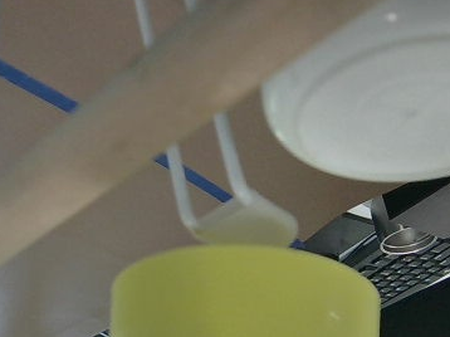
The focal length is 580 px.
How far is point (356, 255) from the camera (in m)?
0.688
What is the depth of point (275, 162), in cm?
37.9
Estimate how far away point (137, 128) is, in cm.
8.2
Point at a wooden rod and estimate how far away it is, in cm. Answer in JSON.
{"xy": [151, 138], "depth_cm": 8.3}
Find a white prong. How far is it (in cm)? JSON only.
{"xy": [246, 219], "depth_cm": 14.1}
